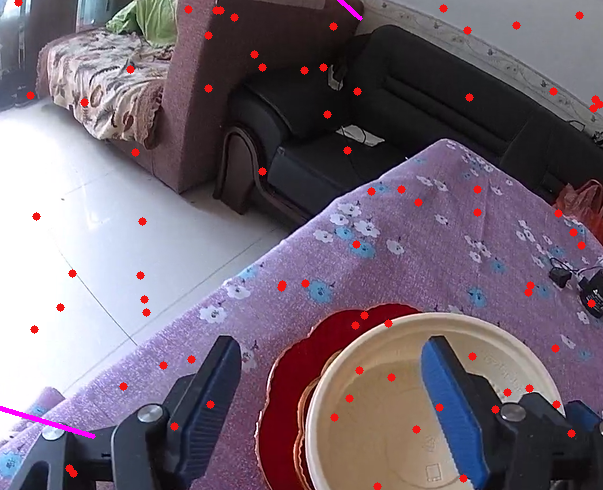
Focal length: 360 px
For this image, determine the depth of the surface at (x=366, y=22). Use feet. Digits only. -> 5.3
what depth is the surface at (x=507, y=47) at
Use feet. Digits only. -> 4.2
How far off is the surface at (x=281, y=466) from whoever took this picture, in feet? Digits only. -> 0.5
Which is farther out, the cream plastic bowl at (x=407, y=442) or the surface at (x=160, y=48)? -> surface at (x=160, y=48)
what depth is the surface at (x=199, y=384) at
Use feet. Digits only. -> 0.3
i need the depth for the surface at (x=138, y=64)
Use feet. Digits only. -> 5.0
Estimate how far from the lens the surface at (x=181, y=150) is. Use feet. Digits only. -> 4.3
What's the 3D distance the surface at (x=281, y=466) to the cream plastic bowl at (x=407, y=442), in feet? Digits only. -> 0.3
